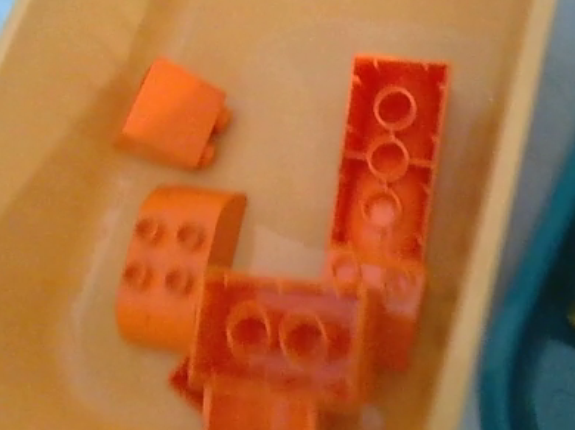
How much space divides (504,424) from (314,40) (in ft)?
0.553

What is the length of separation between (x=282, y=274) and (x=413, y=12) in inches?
4.49

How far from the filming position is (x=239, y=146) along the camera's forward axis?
230 millimetres

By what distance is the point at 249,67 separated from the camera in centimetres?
24.0

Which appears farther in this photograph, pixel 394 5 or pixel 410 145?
pixel 394 5

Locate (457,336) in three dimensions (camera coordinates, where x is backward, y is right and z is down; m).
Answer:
(-0.125, 0.038, 0.027)

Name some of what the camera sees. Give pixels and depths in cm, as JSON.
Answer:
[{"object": "dark teal plastic tub", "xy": [531, 386], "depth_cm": 16.9}]

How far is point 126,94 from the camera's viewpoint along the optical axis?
0.237 m

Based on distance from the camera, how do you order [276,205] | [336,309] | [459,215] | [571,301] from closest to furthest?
[336,309], [571,301], [459,215], [276,205]

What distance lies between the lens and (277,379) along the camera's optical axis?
15.5cm

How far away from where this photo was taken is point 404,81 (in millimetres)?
189

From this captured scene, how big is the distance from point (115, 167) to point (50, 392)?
88 millimetres

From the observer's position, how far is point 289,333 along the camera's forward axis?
0.509ft

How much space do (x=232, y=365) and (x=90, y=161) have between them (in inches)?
4.37

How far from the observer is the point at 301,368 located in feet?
0.502

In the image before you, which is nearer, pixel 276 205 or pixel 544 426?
pixel 544 426

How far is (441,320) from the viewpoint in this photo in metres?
0.186

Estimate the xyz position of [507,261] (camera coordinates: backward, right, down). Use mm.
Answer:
(-189, 74, 16)
